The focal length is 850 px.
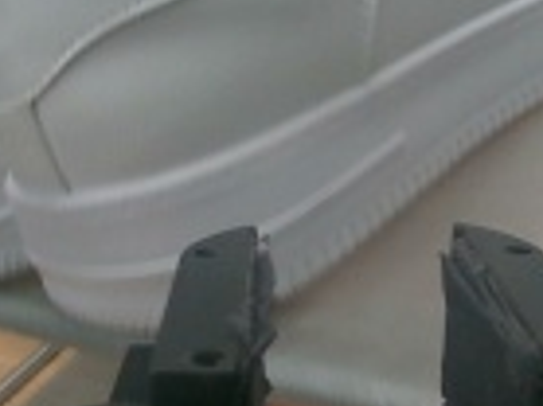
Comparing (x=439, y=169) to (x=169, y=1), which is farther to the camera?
(x=439, y=169)

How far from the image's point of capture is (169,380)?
74mm

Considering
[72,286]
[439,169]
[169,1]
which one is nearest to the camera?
[169,1]

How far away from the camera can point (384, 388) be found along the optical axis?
15.8 centimetres

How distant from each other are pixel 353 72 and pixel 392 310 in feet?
0.184

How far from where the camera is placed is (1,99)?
178mm

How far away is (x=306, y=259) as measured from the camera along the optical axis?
196 mm

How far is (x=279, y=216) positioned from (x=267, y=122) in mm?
21

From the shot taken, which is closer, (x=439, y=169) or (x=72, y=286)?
(x=72, y=286)

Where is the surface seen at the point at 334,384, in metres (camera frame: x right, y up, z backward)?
(0.012, -0.035, -0.163)

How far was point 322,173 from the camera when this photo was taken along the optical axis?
7.71 inches

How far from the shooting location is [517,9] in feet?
0.773

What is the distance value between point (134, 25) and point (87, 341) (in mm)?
81

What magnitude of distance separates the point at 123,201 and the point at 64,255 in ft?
0.075

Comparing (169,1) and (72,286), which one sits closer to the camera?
(169,1)

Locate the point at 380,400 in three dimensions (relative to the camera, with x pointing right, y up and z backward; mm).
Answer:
(20, -37, -156)

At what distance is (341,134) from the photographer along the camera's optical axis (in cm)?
19.7

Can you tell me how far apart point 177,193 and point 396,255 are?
0.189ft

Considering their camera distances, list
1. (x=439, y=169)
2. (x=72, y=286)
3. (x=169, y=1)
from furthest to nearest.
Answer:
(x=439, y=169), (x=72, y=286), (x=169, y=1)

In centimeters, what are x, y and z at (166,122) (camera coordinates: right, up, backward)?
(-2.2, 1.6, -17.7)

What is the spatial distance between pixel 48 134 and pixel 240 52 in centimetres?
4.3

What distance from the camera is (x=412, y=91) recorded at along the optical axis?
0.212m

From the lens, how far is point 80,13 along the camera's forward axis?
0.171 meters
